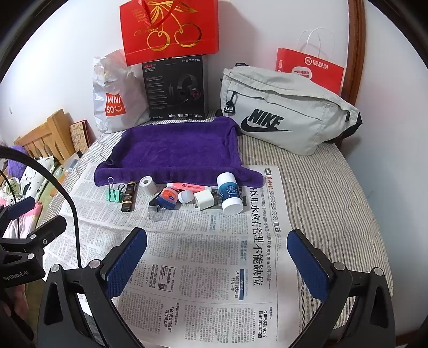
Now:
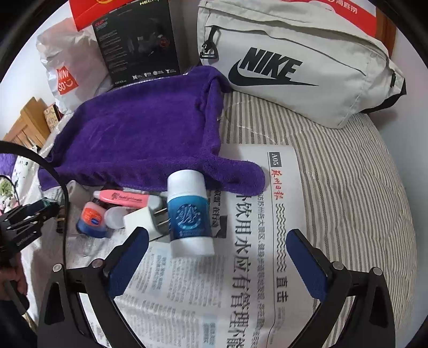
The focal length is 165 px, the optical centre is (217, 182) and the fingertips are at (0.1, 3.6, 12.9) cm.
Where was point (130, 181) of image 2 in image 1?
[190, 179]
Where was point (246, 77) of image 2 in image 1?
[251, 127]
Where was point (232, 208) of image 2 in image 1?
[247, 193]
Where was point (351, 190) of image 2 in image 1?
[313, 187]
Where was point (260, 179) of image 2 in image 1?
[261, 180]
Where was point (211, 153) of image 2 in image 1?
[239, 165]
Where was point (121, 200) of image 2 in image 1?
[188, 187]
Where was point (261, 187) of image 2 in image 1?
[262, 183]
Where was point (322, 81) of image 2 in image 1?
[295, 128]
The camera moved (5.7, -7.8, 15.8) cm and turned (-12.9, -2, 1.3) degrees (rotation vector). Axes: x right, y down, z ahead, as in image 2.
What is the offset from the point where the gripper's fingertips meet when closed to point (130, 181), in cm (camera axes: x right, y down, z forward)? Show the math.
Same point in image 1: (190, 179)
Lens distortion: too large to triangulate
Depth by eye ≈ 16.8 cm
Right of the camera ≈ -9.9 cm
Down from the camera ≈ -0.1 cm
From the fingertips = (right, down, depth) - fingertips = (-9.9, -0.1, 16.8) - (0.1, 3.6, 12.9) = (-10.0, -3.7, 3.9) cm
Between the fingers? no
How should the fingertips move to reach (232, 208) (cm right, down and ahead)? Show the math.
Same point in image 1: (247, 193)
Lens distortion: small
With the camera's turn undone = (247, 193) rotated by (12.9, 2, -1.3) degrees = (253, 155)
Shift in y = 155 - 208 = -53 px
Pixels from centre = 155 - 182 = -27 px
Depth = (focal length · move down - pixels from centre · move ahead) / shift = (165 · (-7.8) - (-27) · 15.8) / (-53) = (-1287 - (-426.6)) / (-53) = -860.4 / (-53) = 16.2 cm
Right of the camera = (x - centre x) · depth / focal length = (232 - 217) · 16.2 / 165 = 1.5 cm
Down from the camera = (y - centre y) · depth / focal length = (208 - 182) · 16.2 / 165 = 2.6 cm
From the fingertips = (right, down, depth) - fingertips = (1.5, 2.6, 16.2) - (0.1, 3.6, 12.9) = (1.4, -1.0, 3.3) cm
Between the fingers? no
